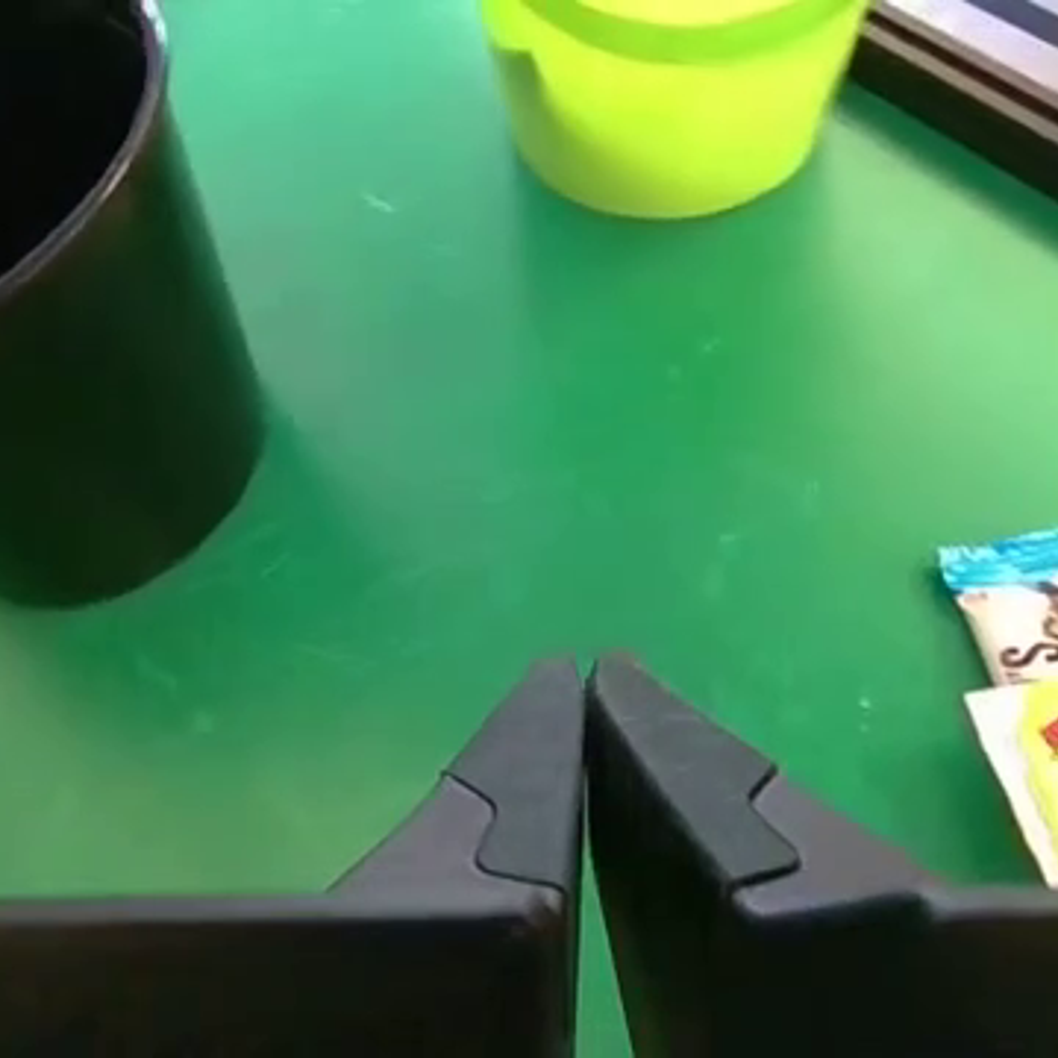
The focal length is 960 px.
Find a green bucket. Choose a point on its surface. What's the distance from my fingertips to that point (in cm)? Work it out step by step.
Where the fingertips would meet: at (588, 691), depth ≈ 10.9 cm
Green bucket: at (668, 107), depth ≈ 26.6 cm
Ahead = object depth − fingertip depth = 26.6 − 10.9 = 15.7 cm
Right of the fingertips ≈ 3.8 cm
Down from the fingertips ≈ -13.6 cm
Straight-line distance = √(ahead² + right² + down²) = √(15.7² + 3.8² + (-13.6)²) = 21.1 cm
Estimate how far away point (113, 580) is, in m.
0.26
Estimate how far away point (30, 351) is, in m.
0.18
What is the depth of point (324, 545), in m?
0.27
